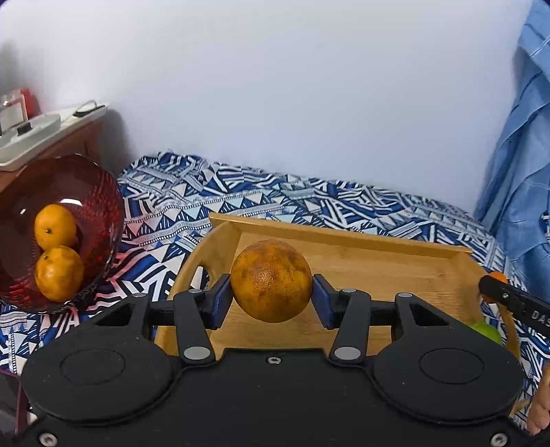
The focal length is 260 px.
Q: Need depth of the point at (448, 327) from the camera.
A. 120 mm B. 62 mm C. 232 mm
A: B
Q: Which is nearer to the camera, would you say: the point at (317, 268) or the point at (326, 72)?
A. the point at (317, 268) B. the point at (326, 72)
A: A
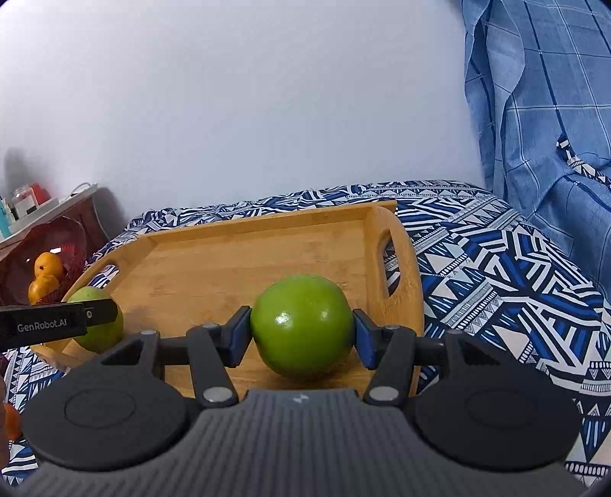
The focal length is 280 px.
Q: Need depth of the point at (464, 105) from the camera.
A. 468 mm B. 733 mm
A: A
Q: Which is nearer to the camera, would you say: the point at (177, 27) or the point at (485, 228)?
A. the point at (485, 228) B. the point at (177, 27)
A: A
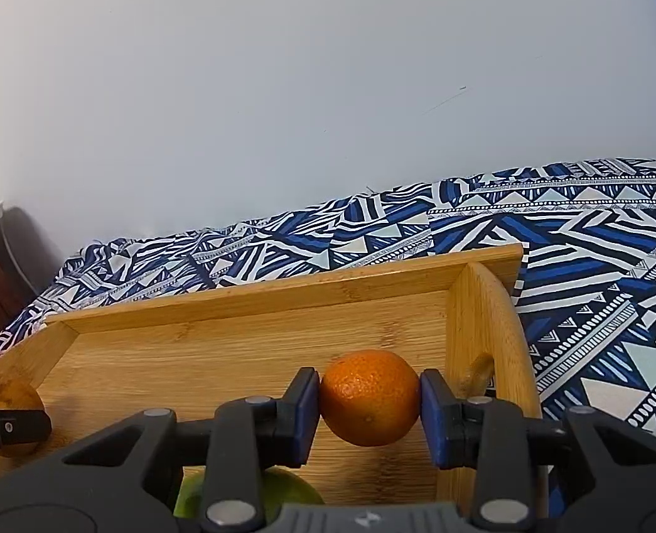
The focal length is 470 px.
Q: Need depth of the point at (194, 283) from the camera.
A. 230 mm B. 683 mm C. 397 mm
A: C
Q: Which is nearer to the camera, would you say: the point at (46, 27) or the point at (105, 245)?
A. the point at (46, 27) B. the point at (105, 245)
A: A
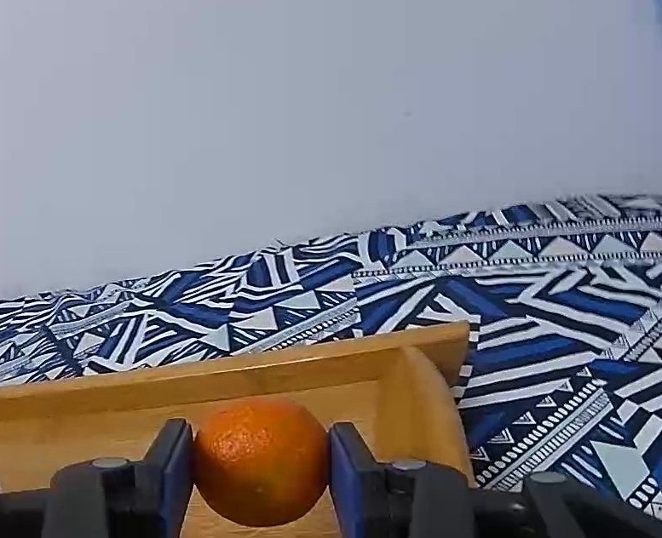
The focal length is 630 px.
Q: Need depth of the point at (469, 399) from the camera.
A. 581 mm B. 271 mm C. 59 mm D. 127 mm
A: B
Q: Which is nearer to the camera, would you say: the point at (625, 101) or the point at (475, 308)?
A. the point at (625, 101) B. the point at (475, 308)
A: B
